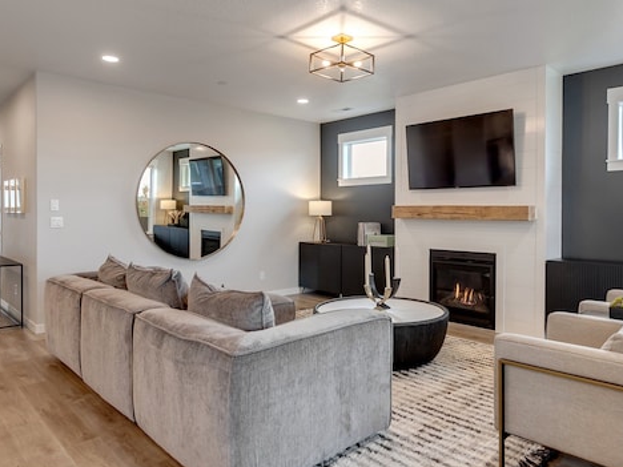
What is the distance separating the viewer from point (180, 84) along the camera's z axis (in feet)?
17.1

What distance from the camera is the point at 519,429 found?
2098 millimetres

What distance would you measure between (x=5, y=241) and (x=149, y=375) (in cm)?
469

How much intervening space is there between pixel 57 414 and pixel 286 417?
1.76m

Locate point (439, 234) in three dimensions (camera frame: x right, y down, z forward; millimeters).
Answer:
(1474, 14, 5351)

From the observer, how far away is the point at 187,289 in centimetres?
304

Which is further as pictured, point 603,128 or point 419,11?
point 603,128

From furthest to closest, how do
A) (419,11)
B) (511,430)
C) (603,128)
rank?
(603,128) → (419,11) → (511,430)

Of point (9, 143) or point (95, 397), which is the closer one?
point (95, 397)

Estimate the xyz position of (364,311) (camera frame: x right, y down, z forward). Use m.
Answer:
(0.28, 0.42, 2.51)

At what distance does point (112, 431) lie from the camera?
2.78 meters

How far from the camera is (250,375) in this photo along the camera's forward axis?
194cm

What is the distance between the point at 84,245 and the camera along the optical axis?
16.8 feet

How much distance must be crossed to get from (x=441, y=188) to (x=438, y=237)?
0.56m

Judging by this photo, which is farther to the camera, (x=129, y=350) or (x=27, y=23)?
(x=27, y=23)

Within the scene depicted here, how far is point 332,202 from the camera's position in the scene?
726 cm

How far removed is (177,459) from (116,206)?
3.66 metres

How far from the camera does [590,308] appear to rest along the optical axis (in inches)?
122

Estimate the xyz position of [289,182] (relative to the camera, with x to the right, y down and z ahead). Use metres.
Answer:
(-0.32, -0.75, 7.05)

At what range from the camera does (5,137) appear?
6.10m

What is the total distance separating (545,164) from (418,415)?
2888mm

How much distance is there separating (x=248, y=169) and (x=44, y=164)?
2461mm

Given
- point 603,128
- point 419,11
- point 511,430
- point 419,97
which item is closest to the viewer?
point 511,430
